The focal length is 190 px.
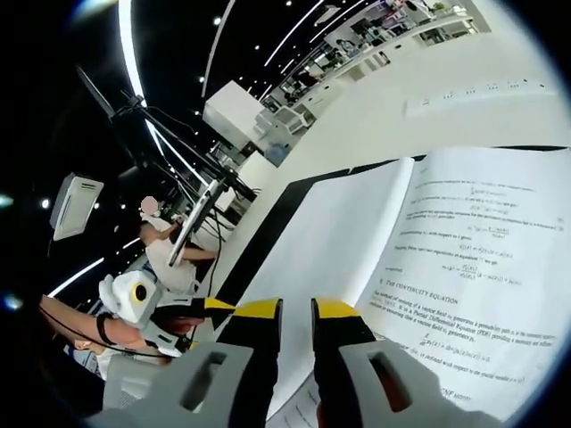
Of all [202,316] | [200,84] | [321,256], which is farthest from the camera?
[200,84]

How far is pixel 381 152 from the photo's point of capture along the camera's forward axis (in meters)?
0.217

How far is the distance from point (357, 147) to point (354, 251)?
20.1 cm

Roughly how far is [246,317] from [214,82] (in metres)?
4.966

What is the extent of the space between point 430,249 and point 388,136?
0.196m

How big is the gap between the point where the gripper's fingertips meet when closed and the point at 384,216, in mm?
97

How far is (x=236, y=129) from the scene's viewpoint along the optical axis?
3.876 meters

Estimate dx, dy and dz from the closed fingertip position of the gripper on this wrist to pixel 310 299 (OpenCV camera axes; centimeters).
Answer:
(1.1, 0.9, 2.8)

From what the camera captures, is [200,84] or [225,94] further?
[225,94]

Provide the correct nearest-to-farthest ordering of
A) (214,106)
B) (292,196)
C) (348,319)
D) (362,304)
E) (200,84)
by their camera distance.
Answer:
(348,319) → (362,304) → (292,196) → (200,84) → (214,106)

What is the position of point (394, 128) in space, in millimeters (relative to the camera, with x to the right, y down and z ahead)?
(149, -131, 225)

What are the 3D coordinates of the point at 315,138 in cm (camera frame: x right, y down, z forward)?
(6.4, -22.9, 50.7)

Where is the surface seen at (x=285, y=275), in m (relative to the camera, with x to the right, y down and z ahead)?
(-0.008, 0.065, 0.207)

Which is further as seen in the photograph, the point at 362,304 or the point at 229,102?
the point at 229,102

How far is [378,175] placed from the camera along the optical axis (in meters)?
0.183

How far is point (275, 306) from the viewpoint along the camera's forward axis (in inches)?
3.69

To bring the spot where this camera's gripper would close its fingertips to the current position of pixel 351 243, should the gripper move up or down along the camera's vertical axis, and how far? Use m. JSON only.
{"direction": "up", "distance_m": 0.040}

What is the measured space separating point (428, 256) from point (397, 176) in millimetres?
90

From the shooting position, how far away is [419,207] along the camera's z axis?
0.381 feet

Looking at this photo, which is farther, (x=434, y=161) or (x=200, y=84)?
(x=200, y=84)

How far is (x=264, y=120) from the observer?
3.349m

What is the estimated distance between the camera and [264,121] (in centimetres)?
338.4

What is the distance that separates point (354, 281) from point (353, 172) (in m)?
0.159

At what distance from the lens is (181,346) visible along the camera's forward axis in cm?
16.4

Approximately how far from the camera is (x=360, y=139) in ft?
0.937

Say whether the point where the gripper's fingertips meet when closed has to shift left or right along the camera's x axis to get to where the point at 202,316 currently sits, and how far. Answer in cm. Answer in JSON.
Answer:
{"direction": "left", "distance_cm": 13.6}

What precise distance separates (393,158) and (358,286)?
0.156 meters
